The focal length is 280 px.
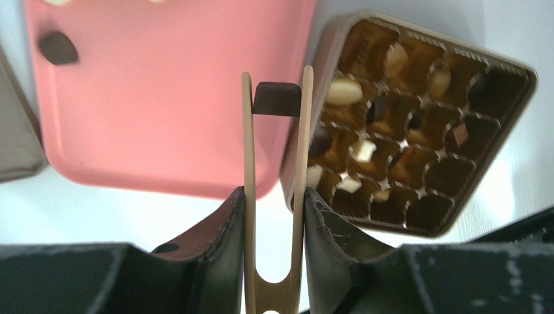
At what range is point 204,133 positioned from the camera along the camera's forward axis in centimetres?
28.0

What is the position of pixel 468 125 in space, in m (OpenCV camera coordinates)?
(0.184, -0.032, 0.271)

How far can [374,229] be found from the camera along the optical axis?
0.29 m

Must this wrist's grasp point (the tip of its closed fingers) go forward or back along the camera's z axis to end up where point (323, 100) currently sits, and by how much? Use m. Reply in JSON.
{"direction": "forward", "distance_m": 0.074}

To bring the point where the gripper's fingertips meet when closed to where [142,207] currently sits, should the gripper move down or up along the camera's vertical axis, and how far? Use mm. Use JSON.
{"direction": "down", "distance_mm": 36}

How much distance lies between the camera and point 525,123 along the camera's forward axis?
318 mm

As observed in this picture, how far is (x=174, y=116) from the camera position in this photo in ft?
0.88

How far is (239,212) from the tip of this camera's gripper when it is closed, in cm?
4.6

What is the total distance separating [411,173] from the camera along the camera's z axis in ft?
0.94

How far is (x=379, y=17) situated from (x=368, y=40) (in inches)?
1.27

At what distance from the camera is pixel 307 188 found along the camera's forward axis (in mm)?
138

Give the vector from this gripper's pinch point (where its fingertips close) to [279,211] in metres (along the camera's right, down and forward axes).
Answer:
(0.003, 0.045, 0.181)

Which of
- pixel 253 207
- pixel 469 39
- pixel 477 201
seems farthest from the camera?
pixel 477 201

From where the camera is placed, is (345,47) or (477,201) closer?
(345,47)

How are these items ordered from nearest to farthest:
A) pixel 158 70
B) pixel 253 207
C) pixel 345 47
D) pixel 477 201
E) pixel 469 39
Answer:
pixel 253 207 < pixel 345 47 < pixel 158 70 < pixel 469 39 < pixel 477 201

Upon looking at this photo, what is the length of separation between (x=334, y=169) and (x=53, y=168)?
268mm

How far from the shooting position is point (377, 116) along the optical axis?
0.879 ft

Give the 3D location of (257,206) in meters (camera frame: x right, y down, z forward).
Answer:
(-0.024, 0.055, 0.323)

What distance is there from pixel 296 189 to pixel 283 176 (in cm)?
15.6

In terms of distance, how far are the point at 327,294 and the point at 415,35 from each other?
0.22 m

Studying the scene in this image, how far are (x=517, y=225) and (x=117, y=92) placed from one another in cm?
52.0

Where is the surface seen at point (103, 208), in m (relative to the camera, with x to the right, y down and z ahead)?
(-0.190, 0.054, 0.302)

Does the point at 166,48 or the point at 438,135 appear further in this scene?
the point at 438,135

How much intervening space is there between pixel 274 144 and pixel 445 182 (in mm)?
181

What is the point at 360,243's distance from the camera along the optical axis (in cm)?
7.6

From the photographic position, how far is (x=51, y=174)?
0.28 metres

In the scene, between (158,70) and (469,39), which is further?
(469,39)
